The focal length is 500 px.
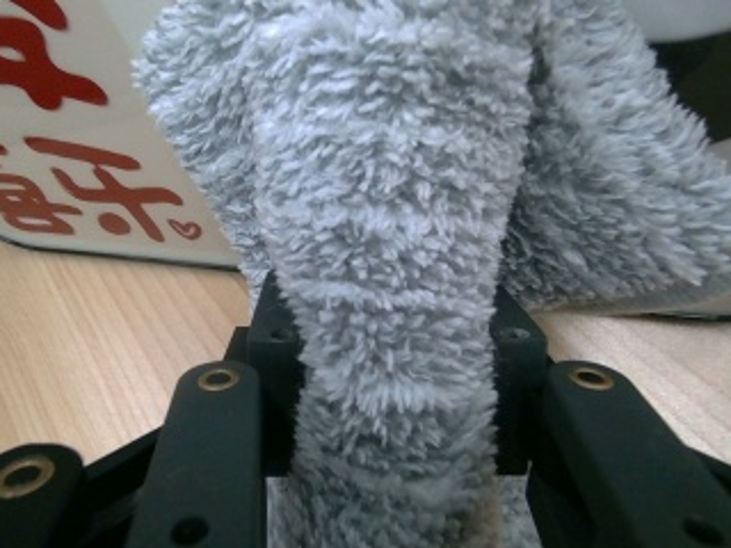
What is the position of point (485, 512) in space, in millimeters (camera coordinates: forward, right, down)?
(75, 18, 35)

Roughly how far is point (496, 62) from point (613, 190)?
30 mm

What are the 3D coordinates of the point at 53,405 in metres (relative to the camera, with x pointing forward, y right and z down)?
(0.192, -0.126, 0.053)

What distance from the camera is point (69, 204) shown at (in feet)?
0.56

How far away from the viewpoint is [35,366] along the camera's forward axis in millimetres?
200

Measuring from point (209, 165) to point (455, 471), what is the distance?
0.215ft

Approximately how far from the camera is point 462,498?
0.07 metres

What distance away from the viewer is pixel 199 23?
0.08m

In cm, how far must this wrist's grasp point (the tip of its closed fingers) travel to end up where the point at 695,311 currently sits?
9.6

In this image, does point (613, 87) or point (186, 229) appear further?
point (186, 229)

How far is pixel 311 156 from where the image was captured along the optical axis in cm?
7.1

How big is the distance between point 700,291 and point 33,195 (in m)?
0.20

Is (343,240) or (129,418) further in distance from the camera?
(129,418)

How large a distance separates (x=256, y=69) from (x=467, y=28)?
0.100ft

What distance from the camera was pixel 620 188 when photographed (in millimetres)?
81

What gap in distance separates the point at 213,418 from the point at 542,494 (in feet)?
0.16

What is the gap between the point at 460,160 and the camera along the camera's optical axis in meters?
0.07

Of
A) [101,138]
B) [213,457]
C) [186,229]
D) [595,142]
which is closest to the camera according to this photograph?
[213,457]

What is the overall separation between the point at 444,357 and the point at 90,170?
0.446ft

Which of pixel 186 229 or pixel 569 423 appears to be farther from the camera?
pixel 186 229

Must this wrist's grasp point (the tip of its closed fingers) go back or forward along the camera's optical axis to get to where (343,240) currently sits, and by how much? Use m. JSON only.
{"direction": "back", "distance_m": 0.042}

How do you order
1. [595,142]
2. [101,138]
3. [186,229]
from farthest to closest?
[186,229], [101,138], [595,142]

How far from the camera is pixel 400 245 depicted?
0.07 meters

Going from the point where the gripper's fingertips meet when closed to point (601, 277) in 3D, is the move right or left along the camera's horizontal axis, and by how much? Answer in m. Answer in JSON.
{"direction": "right", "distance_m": 0.040}

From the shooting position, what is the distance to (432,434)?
0.233 feet

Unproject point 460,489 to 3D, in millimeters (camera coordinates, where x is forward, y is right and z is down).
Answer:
(72, 14, 31)

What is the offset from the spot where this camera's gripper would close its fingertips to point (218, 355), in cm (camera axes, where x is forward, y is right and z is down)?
(6.9, -5.7, 2.4)
